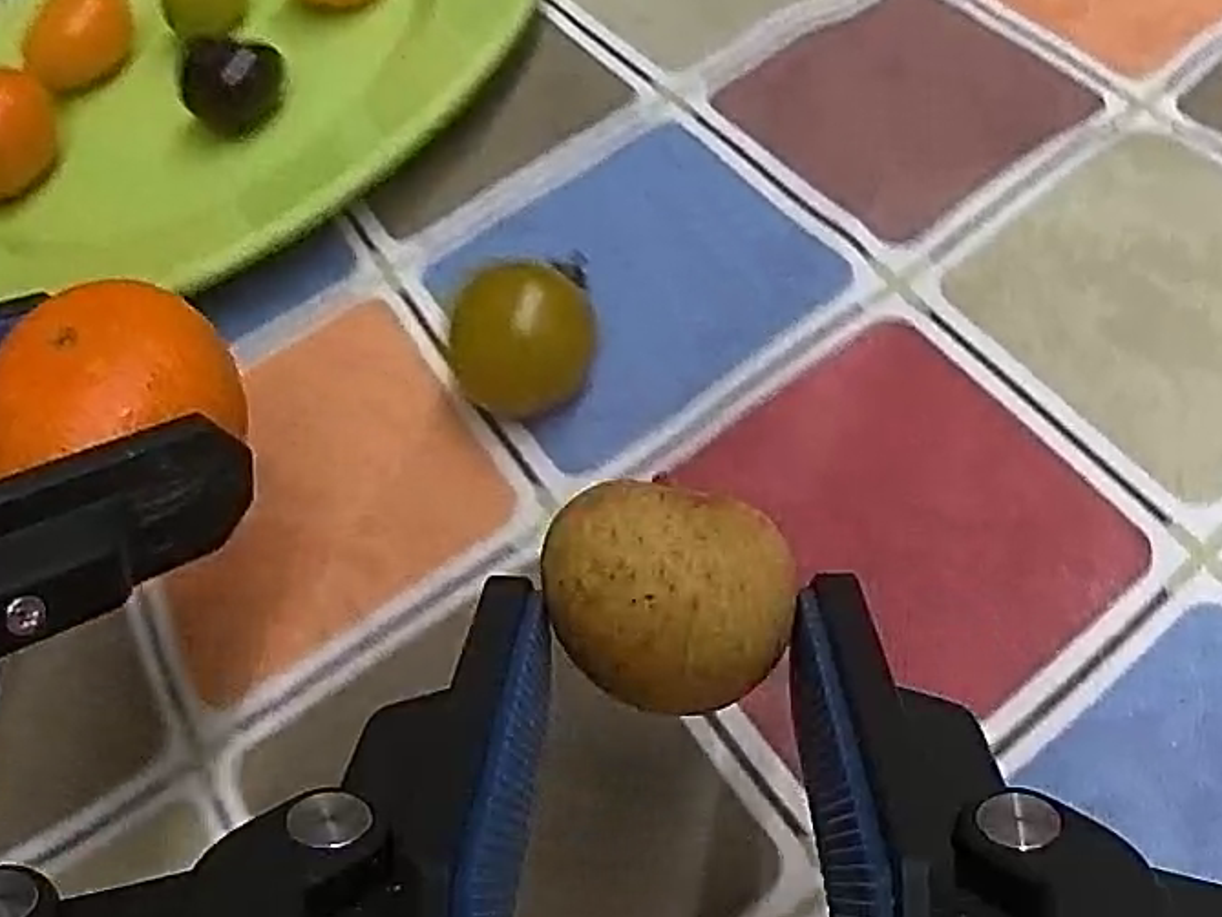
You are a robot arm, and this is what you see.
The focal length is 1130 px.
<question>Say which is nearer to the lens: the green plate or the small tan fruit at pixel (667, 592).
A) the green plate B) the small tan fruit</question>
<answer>B)</answer>
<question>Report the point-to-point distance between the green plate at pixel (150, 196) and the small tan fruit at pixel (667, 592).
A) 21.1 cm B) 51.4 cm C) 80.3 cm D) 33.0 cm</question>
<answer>A)</answer>
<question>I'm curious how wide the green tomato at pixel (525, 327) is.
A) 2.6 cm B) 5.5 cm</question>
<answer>A)</answer>
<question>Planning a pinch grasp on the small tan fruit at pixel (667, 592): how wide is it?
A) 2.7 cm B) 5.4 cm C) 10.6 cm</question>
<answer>A)</answer>
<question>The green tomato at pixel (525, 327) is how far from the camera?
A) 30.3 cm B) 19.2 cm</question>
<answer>B)</answer>
